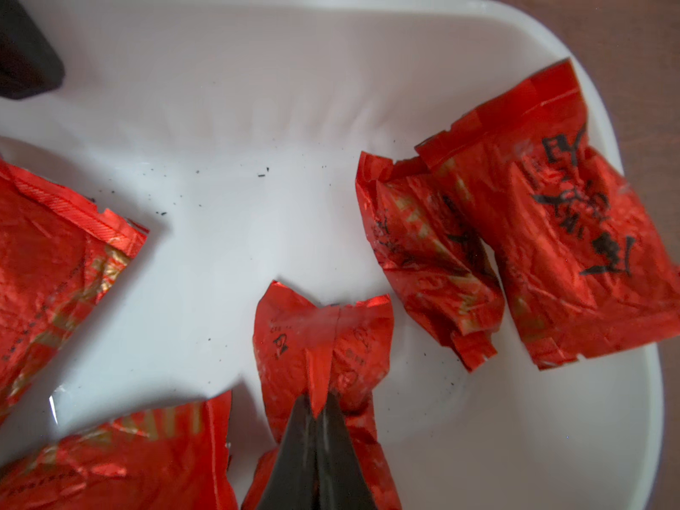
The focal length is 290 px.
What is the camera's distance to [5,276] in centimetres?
8.0

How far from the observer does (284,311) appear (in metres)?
0.117

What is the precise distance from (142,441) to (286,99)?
13.0 centimetres

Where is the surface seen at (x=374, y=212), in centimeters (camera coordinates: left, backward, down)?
(-1.4, -12.7, -1.8)

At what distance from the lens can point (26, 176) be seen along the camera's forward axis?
0.285ft

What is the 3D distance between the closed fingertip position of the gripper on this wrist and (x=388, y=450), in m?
0.065

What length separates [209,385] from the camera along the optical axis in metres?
0.113

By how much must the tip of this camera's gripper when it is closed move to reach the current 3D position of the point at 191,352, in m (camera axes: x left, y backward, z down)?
(0.053, -0.016, -0.013)

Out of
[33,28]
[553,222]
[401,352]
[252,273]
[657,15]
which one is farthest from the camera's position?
[657,15]

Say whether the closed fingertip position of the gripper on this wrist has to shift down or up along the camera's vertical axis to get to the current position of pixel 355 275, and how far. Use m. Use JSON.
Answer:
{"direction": "up", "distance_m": 0.041}

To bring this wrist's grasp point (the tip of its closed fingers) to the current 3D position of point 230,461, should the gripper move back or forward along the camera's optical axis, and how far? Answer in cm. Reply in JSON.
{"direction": "forward", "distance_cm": 2.1}

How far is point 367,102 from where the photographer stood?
11.2 centimetres

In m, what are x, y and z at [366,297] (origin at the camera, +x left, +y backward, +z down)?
(-0.012, -0.136, 0.018)

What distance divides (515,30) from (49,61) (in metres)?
0.128

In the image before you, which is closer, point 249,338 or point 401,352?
point 249,338

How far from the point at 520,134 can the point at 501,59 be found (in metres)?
0.023

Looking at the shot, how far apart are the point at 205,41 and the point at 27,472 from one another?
0.142 meters

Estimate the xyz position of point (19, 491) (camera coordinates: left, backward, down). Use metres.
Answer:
(0.105, -0.087, 0.073)

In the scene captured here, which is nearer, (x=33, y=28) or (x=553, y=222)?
(x=33, y=28)

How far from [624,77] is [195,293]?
287 mm

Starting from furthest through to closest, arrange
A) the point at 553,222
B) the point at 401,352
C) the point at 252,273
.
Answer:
the point at 401,352
the point at 252,273
the point at 553,222

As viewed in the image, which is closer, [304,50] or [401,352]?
[304,50]

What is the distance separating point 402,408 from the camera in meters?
0.143

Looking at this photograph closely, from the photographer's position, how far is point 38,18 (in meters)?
0.062

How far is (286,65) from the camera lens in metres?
0.090

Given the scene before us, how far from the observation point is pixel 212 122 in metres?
0.105

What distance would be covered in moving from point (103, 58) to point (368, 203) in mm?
100
